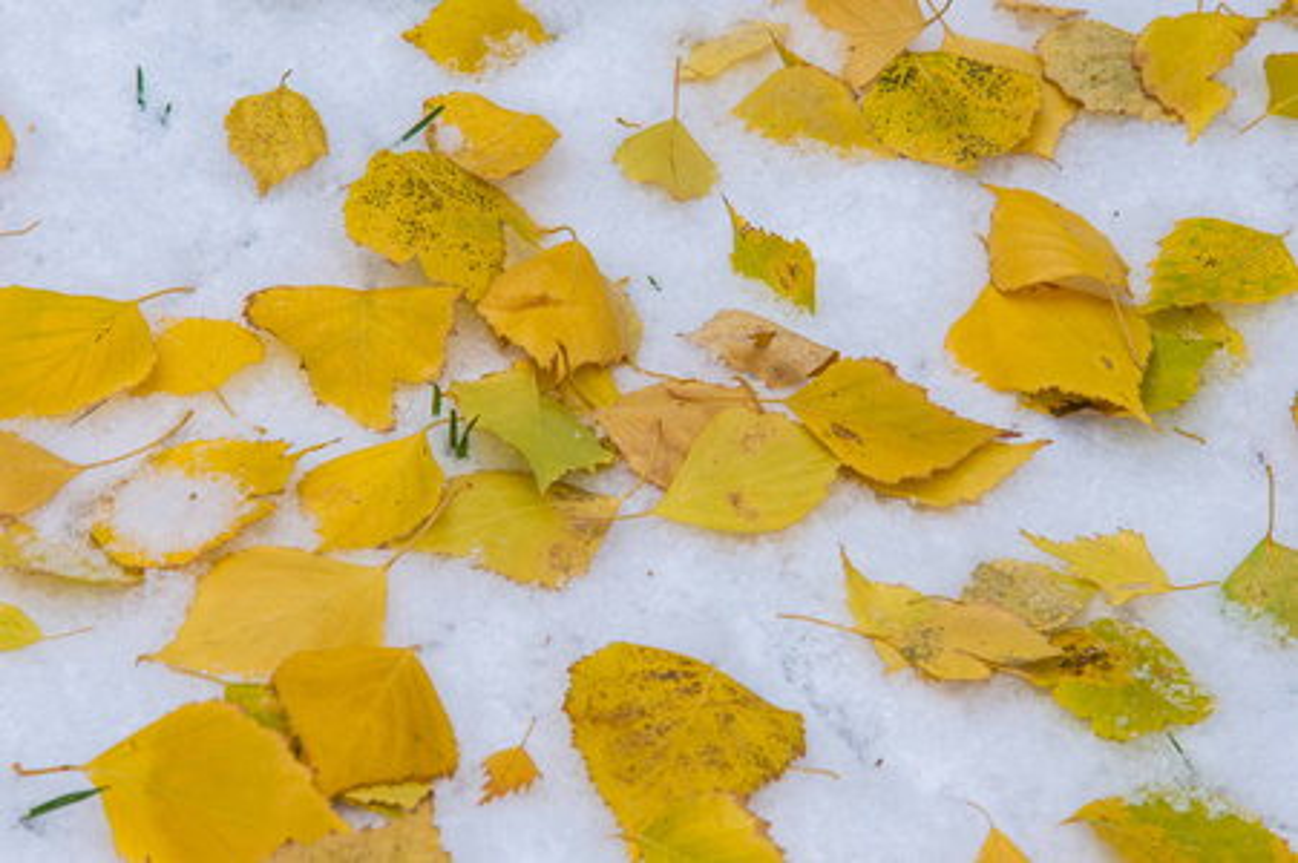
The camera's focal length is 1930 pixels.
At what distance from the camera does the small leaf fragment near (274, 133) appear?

463 millimeters

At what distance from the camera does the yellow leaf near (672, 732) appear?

383 millimeters

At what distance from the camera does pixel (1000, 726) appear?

394 millimeters

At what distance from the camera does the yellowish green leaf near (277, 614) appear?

392 millimeters

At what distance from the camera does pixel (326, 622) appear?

392 millimeters

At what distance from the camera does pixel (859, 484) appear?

423 millimeters

